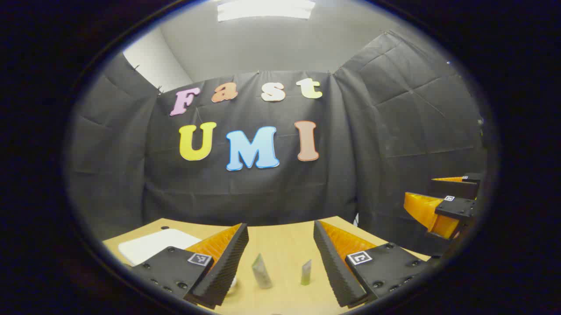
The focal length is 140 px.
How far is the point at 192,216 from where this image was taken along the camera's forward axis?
52.6cm

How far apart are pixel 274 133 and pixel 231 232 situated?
0.514 meters

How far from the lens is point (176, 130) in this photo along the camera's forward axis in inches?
21.24

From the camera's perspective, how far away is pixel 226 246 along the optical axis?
7.9cm

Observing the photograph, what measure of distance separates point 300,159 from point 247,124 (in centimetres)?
28.5

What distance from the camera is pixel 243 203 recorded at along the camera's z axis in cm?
54.5

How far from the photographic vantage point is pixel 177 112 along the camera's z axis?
552 millimetres

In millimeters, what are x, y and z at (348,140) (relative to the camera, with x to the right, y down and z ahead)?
(316, -106, 589)

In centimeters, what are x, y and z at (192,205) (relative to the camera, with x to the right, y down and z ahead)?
(-41.2, 23.9, 53.0)

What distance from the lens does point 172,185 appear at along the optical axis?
0.529 meters

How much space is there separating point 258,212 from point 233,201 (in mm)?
119

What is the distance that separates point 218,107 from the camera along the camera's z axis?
0.570m

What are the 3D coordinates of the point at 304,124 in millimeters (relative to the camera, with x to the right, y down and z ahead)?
(105, -178, 587)

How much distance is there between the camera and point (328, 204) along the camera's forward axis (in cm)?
56.6

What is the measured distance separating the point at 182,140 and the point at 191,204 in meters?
0.344

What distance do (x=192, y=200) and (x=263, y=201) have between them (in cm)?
33.7

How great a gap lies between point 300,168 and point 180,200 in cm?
59.3

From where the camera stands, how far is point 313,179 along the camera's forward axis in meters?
0.573
